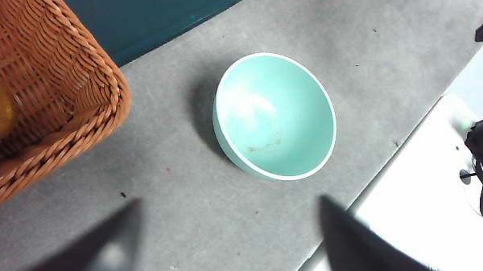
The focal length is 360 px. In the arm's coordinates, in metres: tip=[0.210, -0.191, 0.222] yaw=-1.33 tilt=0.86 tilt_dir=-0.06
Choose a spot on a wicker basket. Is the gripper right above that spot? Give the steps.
Wicker basket: pixel (68, 89)
Where the gripper would land: (151, 260)
Error right in the image ≈ -0.083 m
Error up in the image ≈ 0.124 m
Image right, in the arm's axes = (cos(yaw), sin(yaw)) = (cos(-1.33), sin(-1.33)) = (0.238, -0.971)
Image up, in the arm's axes = (-sin(yaw), cos(yaw)) = (0.971, 0.238)
Move = error right * image right + error up * image up = -0.083 * (0.238, -0.971) + 0.124 * (0.971, 0.238) = (0.101, 0.110) m
Goal = tip + move = (0.210, -0.191) + (0.101, 0.110) = (0.311, -0.081) m
Distance to move = sqrt(0.101^2 + 0.110^2) = 0.149 m
Lined up (within 0.02 m)? 0.149 >= 0.02, so no
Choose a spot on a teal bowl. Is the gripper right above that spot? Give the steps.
Teal bowl: pixel (274, 121)
Where the gripper would land: (151, 260)
Error right in the image ≈ 0.113 m
Error up in the image ≈ 0.139 m
Image right, in the arm's axes = (cos(yaw), sin(yaw)) = (cos(-1.33), sin(-1.33)) = (0.238, -0.971)
Image up, in the arm's axes = (-sin(yaw), cos(yaw)) = (0.971, 0.238)
Move = error right * image right + error up * image up = 0.113 * (0.238, -0.971) + 0.139 * (0.971, 0.238) = (0.162, -0.077) m
Goal = tip + move = (0.210, -0.191) + (0.162, -0.077) = (0.372, -0.268) m
Distance to move = sqrt(0.162^2 + (-0.077)^2) = 0.179 m
Lined up (within 0.02 m)? 0.179 >= 0.02, so no
